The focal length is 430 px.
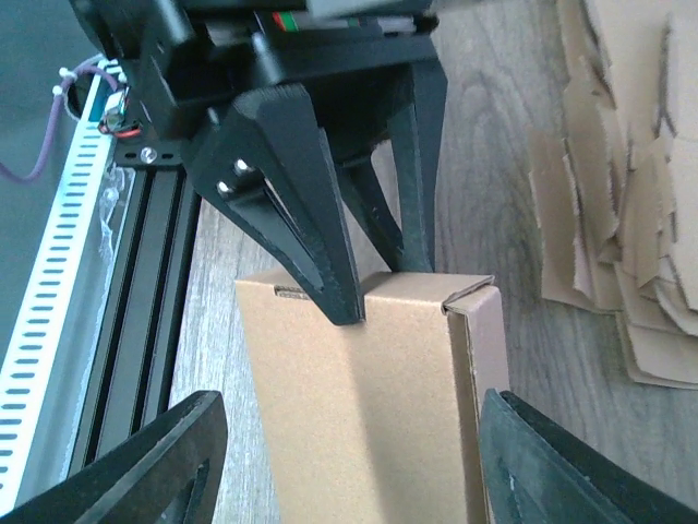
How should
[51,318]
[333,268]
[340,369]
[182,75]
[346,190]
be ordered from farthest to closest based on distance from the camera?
[51,318]
[346,190]
[340,369]
[333,268]
[182,75]

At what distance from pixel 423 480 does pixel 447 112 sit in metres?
0.391

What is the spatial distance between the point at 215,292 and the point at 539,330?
279 millimetres

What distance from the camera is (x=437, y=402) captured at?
0.130m

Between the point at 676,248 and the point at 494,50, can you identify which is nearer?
the point at 676,248

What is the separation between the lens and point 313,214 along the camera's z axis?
0.126 meters

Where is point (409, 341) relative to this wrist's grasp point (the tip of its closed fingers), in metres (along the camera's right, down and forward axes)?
(0.018, -0.010, 0.038)

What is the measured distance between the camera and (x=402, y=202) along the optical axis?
0.520 feet

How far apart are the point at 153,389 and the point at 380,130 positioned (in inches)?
11.10

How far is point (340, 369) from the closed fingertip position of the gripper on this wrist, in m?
0.068

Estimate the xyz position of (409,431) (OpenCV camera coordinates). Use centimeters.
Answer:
(2.1, 5.7, 14.2)

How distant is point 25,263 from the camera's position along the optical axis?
369 mm

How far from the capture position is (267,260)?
0.378 metres

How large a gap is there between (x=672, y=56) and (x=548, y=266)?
11.60 inches

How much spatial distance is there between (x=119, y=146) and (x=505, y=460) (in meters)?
0.435

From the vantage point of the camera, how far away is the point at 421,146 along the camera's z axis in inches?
5.77

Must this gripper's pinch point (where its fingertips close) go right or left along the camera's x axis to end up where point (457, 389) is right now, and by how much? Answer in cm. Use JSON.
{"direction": "right", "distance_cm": 3.1}

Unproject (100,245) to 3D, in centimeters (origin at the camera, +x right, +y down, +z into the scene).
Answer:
(-22.0, -1.5, 37.7)

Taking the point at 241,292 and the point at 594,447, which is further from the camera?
the point at 594,447

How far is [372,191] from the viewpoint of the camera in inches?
7.16

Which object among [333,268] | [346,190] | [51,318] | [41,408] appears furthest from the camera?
[51,318]

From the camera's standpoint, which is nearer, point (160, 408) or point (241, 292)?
point (241, 292)

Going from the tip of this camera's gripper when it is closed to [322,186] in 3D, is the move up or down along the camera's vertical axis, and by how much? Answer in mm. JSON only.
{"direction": "up", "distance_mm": 57}

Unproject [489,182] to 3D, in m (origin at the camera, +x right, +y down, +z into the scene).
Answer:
(0.139, -0.077, 0.415)

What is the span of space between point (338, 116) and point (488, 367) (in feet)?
0.348

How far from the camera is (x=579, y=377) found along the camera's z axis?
1.135ft

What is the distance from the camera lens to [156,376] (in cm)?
33.7
